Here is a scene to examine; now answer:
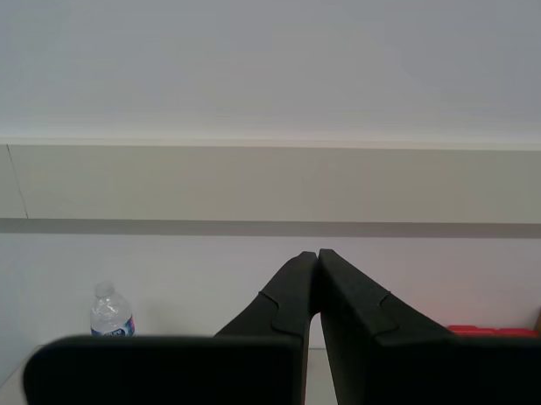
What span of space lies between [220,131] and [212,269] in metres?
0.24

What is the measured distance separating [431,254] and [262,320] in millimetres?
541

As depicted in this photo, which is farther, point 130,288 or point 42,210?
point 130,288

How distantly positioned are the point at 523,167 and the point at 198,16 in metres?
0.46

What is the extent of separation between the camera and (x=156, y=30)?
42.8 cm

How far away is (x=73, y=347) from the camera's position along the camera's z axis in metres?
0.03

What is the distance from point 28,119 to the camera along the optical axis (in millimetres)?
471

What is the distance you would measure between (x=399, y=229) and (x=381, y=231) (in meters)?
0.03

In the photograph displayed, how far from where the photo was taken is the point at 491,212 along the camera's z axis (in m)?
0.47

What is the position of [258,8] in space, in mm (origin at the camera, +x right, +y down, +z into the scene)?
(-14, -234, 416)

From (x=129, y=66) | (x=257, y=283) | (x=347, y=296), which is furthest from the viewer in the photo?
(x=257, y=283)

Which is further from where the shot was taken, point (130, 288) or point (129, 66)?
point (130, 288)

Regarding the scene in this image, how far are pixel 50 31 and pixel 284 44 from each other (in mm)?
290

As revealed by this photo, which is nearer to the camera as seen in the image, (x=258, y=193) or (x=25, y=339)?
(x=258, y=193)

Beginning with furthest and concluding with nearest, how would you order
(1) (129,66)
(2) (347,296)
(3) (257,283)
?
(3) (257,283) → (1) (129,66) → (2) (347,296)

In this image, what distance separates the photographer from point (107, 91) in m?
0.46

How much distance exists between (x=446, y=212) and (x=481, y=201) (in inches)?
1.89

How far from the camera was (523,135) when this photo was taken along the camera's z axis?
46.2 cm

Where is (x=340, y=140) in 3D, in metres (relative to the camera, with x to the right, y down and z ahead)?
(0.096, -0.085, 0.472)

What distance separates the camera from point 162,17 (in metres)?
0.42

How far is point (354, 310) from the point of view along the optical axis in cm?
6.6

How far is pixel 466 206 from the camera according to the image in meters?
0.47

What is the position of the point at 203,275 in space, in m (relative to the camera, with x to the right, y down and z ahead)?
(-0.114, 0.125, 0.590)
